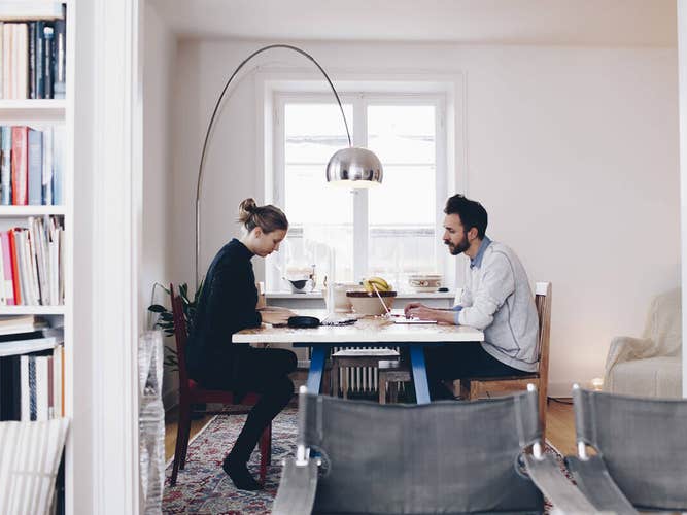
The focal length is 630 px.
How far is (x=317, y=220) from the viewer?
5071 millimetres

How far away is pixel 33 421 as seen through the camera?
1766 mm

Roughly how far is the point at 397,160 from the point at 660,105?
2.08m

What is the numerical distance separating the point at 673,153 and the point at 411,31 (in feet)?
7.43

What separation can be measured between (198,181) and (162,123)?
476mm

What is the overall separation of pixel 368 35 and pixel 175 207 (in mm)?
1930

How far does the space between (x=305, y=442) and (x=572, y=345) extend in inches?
165

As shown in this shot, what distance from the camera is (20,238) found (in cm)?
181

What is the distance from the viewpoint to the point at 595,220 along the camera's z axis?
4894mm

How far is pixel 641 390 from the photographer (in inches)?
147

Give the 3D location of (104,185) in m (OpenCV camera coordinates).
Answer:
(-0.69, -0.21, 1.84)

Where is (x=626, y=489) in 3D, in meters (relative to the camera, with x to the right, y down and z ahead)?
(0.53, 0.43, 1.18)

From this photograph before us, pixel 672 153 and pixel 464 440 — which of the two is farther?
pixel 672 153

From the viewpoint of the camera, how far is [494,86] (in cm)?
487

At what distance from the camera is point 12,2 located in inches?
70.9

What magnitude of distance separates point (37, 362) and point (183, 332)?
127cm

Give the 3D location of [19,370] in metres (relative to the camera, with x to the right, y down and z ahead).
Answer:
(-0.93, 0.32, 1.81)

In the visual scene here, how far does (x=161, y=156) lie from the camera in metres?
4.41

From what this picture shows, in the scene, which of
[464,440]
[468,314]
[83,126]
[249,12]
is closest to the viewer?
[464,440]

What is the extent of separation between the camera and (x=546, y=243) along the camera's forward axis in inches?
191

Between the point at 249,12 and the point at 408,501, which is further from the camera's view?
the point at 249,12

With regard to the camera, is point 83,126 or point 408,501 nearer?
point 408,501

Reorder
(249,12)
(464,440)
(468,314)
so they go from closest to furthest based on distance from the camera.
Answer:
(464,440) < (468,314) < (249,12)
